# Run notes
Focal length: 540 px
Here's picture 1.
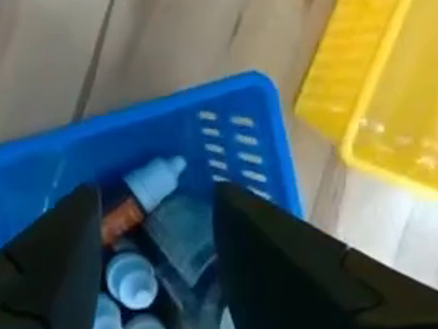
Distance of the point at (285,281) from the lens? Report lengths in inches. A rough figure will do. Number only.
3
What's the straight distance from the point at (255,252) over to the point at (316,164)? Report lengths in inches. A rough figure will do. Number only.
7
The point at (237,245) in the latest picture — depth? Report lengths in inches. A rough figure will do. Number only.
4
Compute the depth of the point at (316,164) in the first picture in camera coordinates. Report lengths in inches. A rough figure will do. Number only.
10
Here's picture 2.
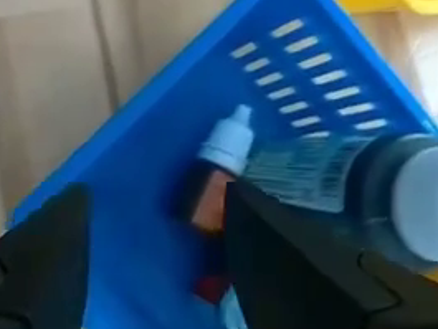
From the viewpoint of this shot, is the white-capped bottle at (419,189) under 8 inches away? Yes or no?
yes
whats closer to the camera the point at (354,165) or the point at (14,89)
point at (354,165)
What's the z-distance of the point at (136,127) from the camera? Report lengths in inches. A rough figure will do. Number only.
8
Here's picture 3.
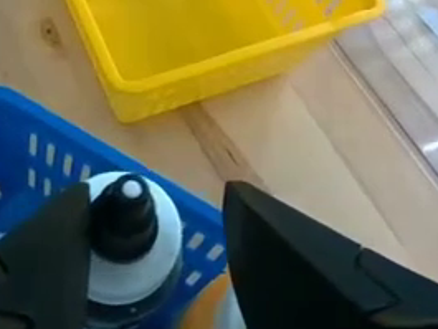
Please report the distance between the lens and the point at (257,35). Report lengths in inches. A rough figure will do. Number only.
10
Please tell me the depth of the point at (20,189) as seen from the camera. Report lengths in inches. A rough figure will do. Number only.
8
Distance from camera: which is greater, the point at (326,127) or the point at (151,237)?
point at (326,127)
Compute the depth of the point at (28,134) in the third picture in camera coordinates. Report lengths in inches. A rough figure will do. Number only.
7
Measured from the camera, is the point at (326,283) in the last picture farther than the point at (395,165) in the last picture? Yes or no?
no
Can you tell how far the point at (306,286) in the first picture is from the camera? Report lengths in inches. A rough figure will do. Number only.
3
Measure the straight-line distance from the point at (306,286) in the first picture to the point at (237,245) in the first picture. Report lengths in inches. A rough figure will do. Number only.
1
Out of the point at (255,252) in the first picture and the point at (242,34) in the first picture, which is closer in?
point at (255,252) in the first picture
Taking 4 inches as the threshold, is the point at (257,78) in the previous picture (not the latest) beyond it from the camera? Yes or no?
yes
